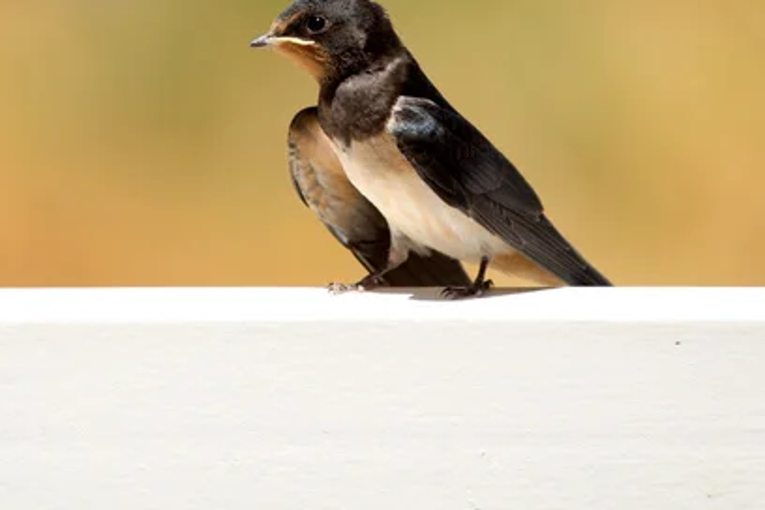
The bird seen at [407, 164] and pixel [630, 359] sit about one hundred seventy-four millimetres from each other.
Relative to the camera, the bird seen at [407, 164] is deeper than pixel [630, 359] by one hundred sixty-five millimetres.
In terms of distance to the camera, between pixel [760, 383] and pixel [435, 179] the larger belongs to pixel [435, 179].
